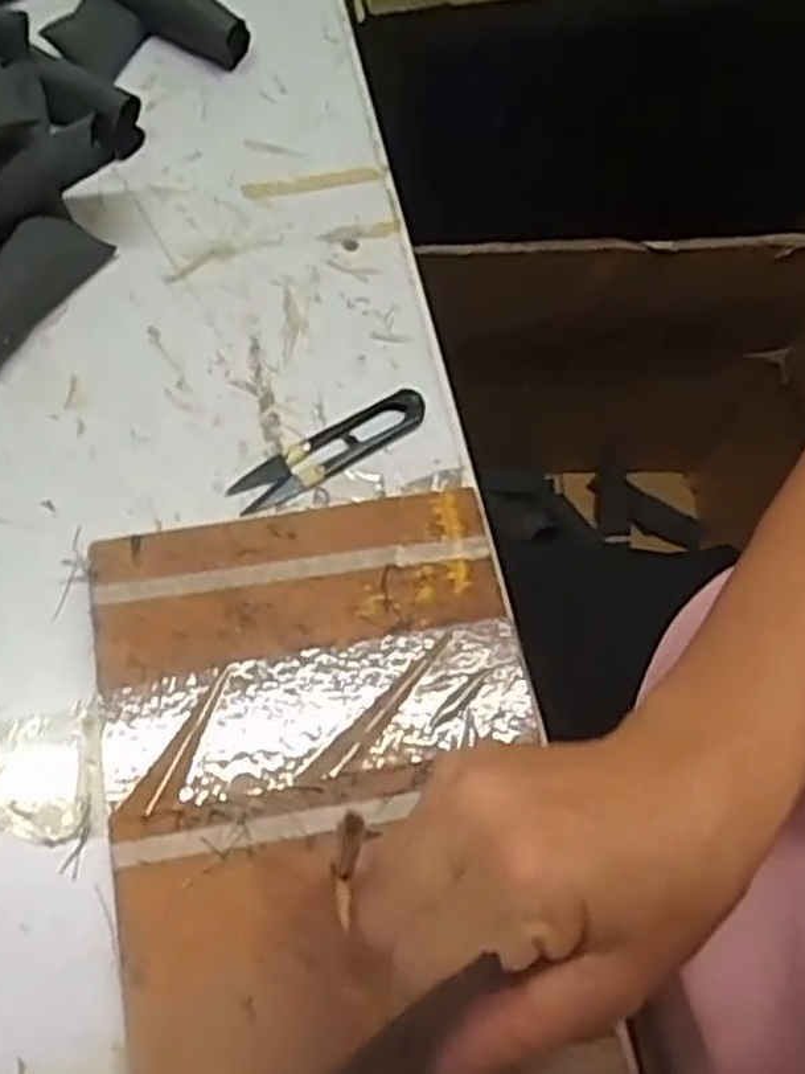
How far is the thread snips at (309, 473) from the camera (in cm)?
44.5
